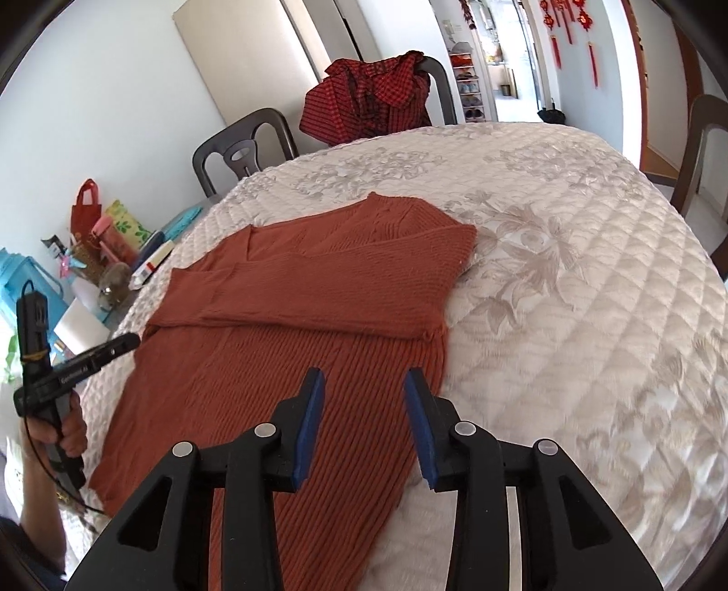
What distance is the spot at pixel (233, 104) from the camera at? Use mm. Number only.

966

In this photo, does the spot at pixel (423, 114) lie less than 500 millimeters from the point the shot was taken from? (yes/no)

no

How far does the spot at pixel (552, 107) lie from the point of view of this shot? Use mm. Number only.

2171

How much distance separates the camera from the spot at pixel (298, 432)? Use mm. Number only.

77

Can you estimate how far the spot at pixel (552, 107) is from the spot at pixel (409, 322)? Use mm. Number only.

3705

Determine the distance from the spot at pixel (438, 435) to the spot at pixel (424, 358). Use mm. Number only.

76

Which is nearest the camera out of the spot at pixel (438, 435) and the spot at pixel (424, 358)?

spot at pixel (438, 435)

